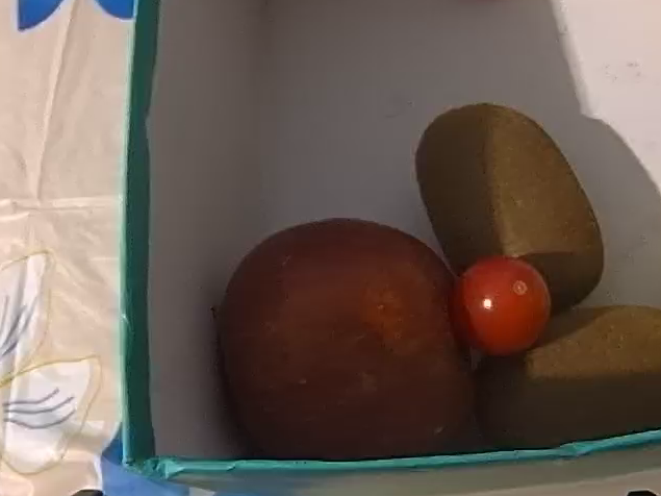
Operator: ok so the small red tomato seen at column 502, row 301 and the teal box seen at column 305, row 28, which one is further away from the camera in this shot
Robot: The teal box is the more distant one.
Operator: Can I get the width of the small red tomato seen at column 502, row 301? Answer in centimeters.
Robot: I'd put it at 2.4 cm.
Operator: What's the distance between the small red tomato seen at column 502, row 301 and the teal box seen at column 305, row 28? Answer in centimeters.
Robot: That's roughly 15.4 cm.
